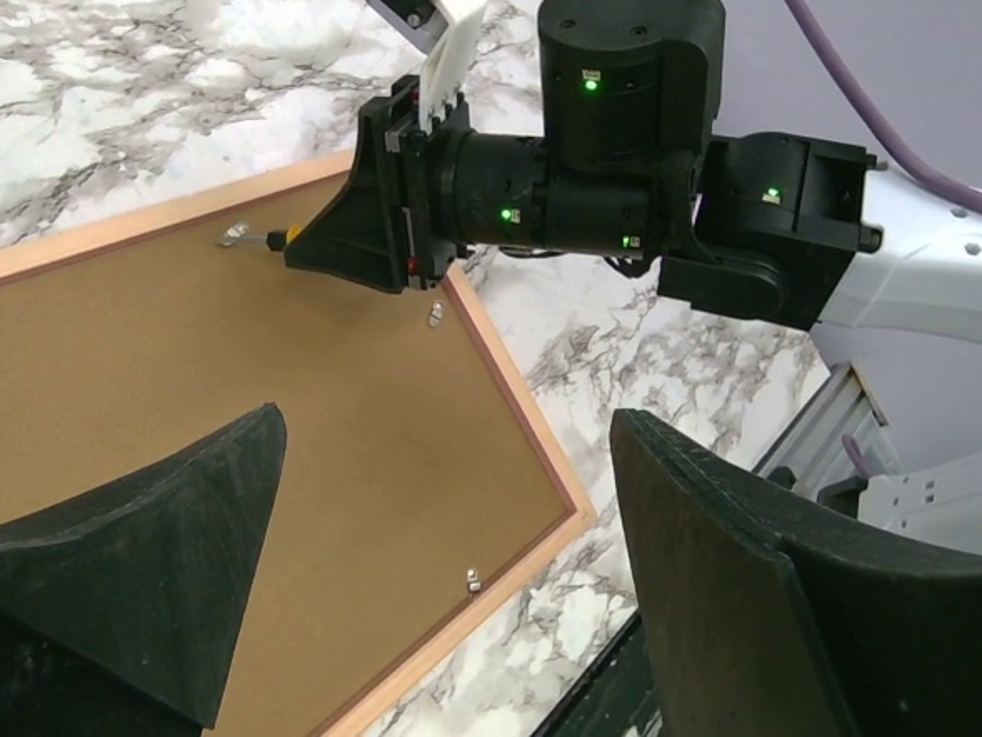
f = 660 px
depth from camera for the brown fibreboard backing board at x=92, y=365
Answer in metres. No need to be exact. 0.36 m
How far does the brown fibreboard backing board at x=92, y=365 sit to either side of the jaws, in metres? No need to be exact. 0.21 m left
